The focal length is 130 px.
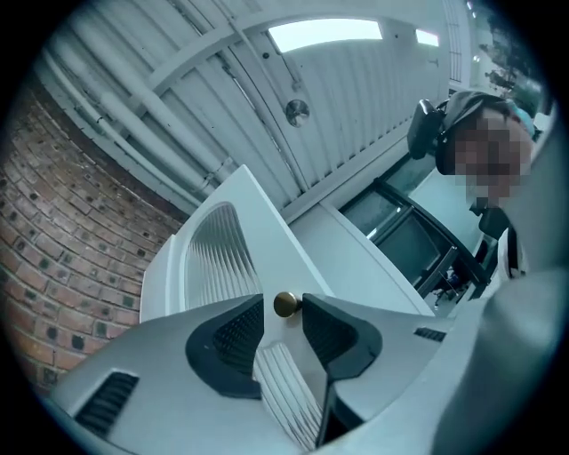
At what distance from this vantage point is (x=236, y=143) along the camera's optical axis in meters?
1.061

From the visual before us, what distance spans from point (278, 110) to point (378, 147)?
164.9cm

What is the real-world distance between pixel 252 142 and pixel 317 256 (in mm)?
1335

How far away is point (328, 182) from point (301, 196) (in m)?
0.416

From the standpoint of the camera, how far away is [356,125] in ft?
4.534

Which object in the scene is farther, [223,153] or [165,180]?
[223,153]

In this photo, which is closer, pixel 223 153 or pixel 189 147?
pixel 189 147

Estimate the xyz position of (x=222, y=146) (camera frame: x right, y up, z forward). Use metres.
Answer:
(-0.546, 0.719, 1.018)

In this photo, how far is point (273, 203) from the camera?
5.583 ft

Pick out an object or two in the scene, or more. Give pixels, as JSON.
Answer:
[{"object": "knob", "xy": [284, 305]}]

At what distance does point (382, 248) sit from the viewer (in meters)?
1.423

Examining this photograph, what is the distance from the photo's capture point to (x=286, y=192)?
5.544 ft

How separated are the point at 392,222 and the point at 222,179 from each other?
1.932 m

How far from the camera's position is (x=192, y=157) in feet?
2.305

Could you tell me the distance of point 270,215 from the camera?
0.531 feet

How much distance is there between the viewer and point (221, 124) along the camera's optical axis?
89.8 centimetres

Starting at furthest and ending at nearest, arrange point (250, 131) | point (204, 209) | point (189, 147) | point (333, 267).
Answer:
1. point (333, 267)
2. point (250, 131)
3. point (189, 147)
4. point (204, 209)

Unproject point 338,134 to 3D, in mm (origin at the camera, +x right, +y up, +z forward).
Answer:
(659, 1145, 1394)
